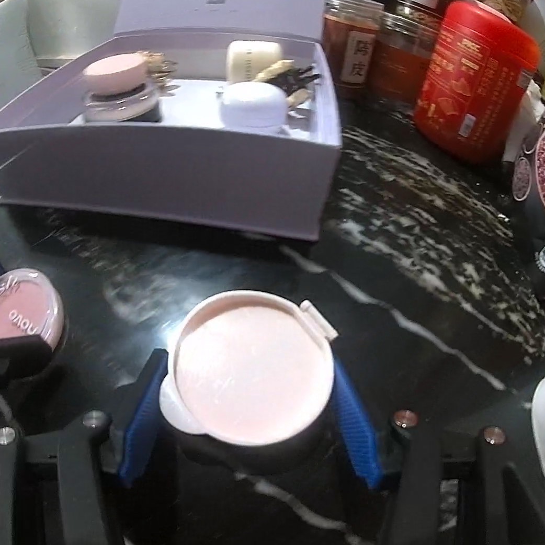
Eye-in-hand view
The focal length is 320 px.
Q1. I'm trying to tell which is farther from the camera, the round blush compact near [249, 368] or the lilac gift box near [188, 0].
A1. The lilac gift box, by depth.

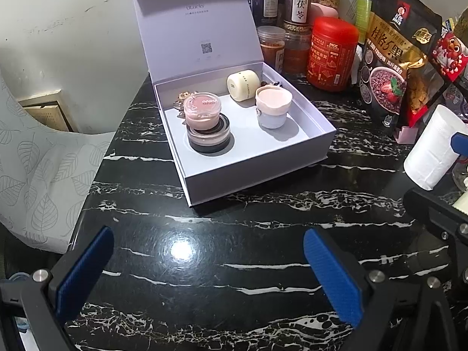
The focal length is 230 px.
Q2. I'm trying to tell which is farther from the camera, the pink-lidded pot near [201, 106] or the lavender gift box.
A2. The lavender gift box, by depth.

